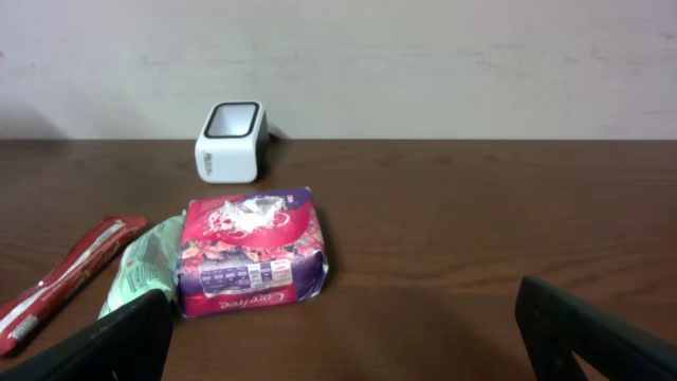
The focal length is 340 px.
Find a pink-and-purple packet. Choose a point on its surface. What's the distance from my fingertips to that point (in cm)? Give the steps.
Where the fingertips would meet: at (334, 315), depth ≈ 9.5 cm
Pink-and-purple packet: at (252, 265), depth ≈ 28.0 cm
Ahead = object depth - fingertip depth = 28.0 - 9.5 = 18.5 cm
Right of the fingertips ≈ -6.8 cm
Down from the fingertips ≈ 2.7 cm
Distance = √(ahead² + right² + down²) = √(18.5² + (-6.8)² + 2.7²) = 19.9 cm
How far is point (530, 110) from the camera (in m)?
0.55
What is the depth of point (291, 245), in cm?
29.4
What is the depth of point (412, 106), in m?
0.57
